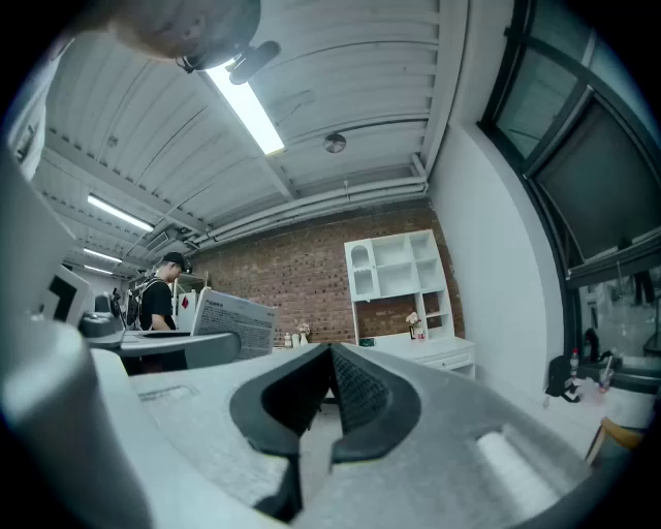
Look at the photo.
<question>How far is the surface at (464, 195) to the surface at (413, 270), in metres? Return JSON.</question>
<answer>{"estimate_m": 0.947}</answer>
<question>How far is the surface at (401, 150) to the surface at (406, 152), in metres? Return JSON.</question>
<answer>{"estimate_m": 0.088}</answer>
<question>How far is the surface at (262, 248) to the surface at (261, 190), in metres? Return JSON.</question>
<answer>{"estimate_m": 0.896}</answer>
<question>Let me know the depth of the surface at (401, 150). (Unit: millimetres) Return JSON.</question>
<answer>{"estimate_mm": 1628}</answer>
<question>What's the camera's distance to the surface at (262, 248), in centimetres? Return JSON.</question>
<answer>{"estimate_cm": 237.1}</answer>
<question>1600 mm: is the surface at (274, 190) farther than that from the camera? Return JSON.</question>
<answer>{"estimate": true}</answer>
